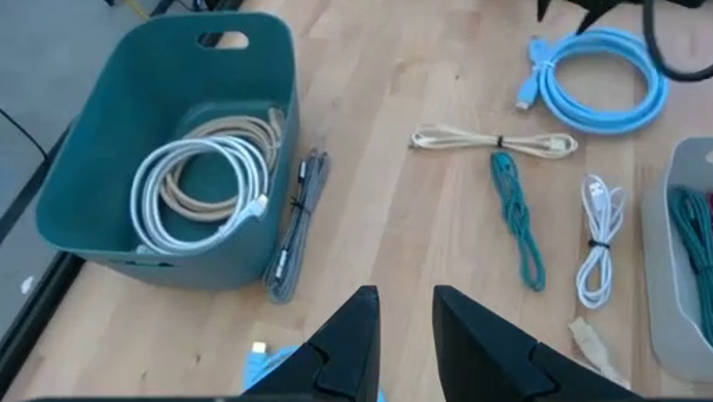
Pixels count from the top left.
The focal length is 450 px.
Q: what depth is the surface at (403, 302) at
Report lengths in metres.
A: Depth: 0.412 m.
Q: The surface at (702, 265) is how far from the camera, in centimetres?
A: 38.0 cm, roughly.
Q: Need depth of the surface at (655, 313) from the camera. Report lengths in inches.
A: Estimated at 14.4 in.
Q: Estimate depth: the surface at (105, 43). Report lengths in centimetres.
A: Roughly 205.9 cm.
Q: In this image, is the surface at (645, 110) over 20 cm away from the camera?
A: yes
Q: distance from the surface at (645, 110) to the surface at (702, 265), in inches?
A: approx 7.0 in
